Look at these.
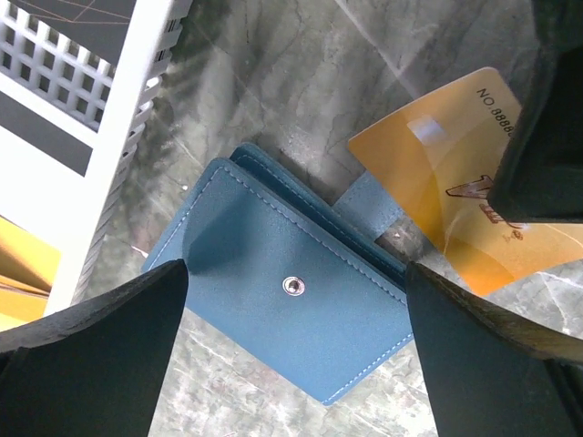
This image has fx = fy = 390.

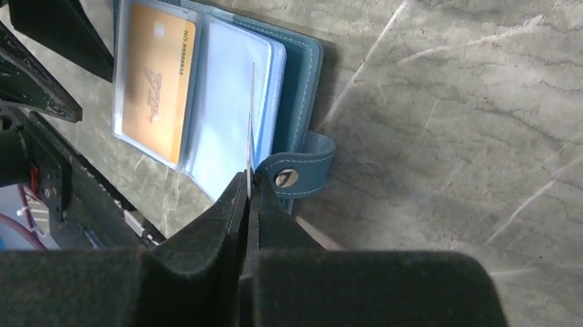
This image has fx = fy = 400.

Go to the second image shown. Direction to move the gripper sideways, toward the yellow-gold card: left.
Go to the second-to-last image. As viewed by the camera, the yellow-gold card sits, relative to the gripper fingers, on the right.
